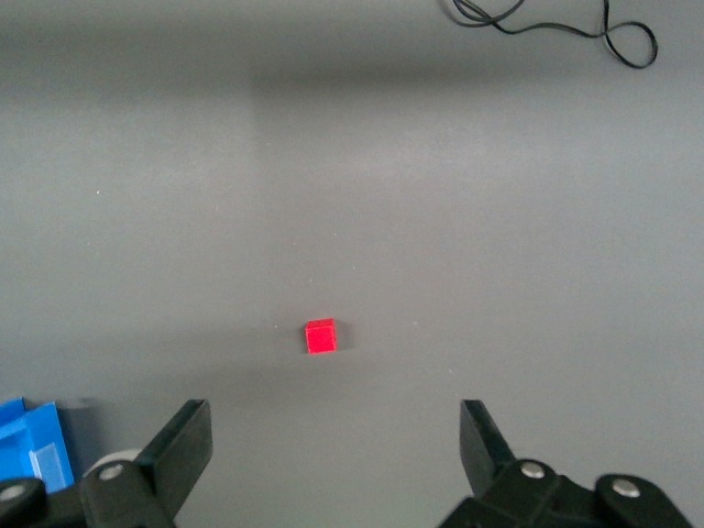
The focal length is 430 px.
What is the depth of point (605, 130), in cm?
56.3
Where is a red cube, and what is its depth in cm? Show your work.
Position in the image: (321, 340)
Endpoints: (319, 320), (323, 352)
Span in the image = √((323 − 319)² + (352 − 320)²) = 32 px
Actual span ≈ 4.2 cm
Distance from the camera = focal length × actual span / span in the image = 430 × 4.2 / 32 = 56.4 cm
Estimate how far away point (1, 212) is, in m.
0.559
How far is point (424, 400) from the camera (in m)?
0.614
